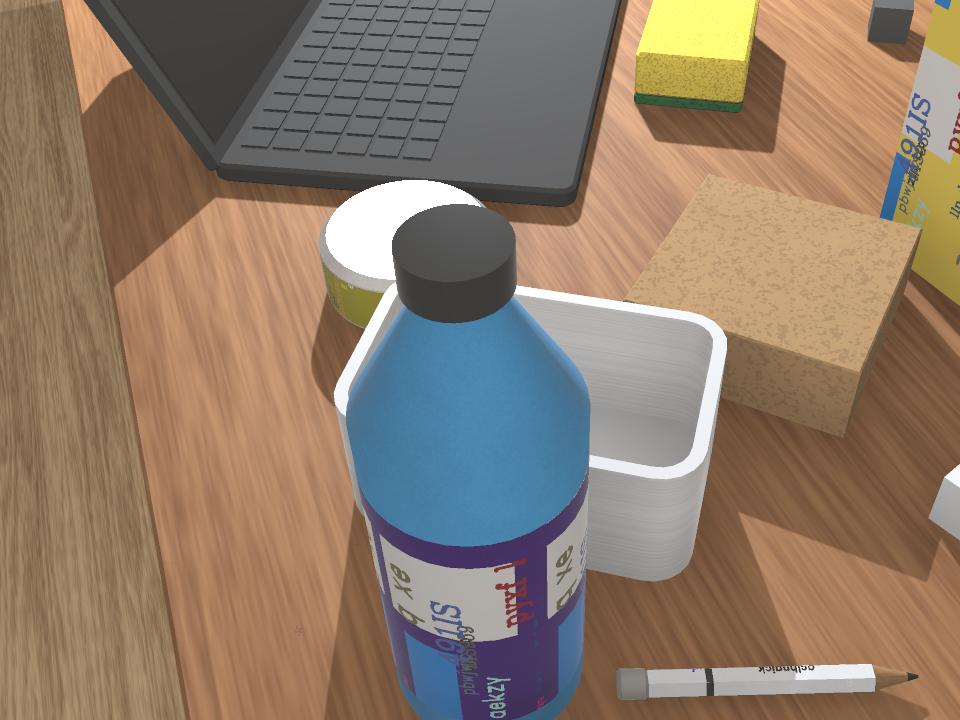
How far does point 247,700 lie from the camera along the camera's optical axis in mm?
389

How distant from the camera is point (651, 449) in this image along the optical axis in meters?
0.46

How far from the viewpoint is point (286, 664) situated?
0.40 m

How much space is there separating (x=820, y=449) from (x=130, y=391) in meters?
0.31

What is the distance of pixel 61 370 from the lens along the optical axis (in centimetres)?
158.7

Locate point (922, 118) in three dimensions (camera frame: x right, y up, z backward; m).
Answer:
(0.199, 0.109, -0.492)

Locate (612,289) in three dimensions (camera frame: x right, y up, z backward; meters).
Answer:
(0.065, 0.035, -0.536)

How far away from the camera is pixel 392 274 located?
498 millimetres

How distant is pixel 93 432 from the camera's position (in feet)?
4.91

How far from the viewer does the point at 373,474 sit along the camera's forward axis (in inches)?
11.36

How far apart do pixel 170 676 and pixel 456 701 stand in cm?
96.5

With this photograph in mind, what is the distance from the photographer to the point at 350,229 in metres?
0.52

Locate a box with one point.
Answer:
(785, 294)

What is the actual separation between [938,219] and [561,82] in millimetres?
242

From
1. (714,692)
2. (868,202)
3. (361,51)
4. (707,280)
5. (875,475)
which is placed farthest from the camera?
(361,51)

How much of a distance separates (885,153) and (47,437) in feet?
4.03

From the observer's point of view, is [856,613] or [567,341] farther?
[567,341]

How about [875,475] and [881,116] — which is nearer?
[875,475]

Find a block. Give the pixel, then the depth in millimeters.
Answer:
[890, 21], 679 millimeters
